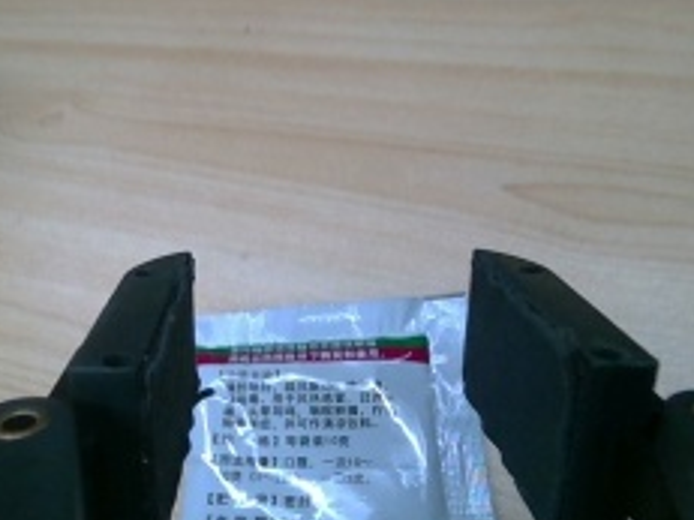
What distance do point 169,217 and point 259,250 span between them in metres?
0.032

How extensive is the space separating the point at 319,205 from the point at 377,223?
18 millimetres

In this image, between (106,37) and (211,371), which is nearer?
(211,371)

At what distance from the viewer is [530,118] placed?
19.9cm

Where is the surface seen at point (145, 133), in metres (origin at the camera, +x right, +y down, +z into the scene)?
(-0.068, -0.043, 0.214)

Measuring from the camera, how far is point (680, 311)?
0.536 feet

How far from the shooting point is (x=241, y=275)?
181 millimetres

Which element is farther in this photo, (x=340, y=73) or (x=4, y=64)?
(x=4, y=64)

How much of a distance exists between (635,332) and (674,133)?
6.4 cm

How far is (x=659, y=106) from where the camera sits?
196mm

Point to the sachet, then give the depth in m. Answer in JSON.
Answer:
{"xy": [325, 473], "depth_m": 0.147}

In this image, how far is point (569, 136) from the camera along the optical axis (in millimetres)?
194

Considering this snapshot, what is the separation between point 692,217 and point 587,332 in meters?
0.117

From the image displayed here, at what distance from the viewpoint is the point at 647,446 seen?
7.3 centimetres

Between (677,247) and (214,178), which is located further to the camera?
(214,178)

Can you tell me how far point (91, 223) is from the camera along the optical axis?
0.645 feet

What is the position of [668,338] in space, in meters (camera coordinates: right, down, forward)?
(0.074, 0.018, 0.160)

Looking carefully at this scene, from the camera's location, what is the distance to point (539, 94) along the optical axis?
204 mm
